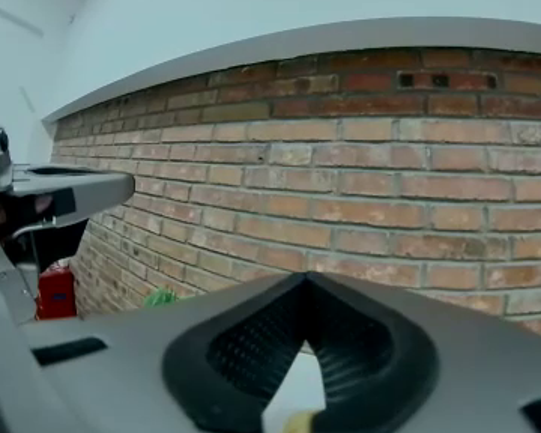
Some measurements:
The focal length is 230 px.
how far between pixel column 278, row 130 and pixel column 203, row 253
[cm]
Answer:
37.9
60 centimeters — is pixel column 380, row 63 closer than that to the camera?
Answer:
Yes
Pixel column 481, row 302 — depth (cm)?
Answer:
33.3
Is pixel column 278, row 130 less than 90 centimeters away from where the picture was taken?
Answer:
Yes
